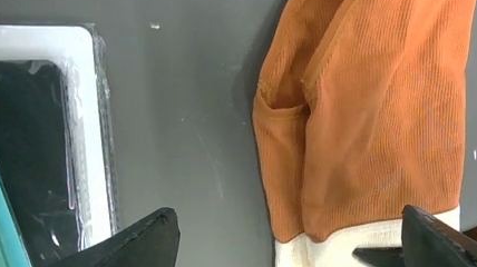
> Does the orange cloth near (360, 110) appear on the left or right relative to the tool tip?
right
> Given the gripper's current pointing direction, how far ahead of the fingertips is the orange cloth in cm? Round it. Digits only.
11
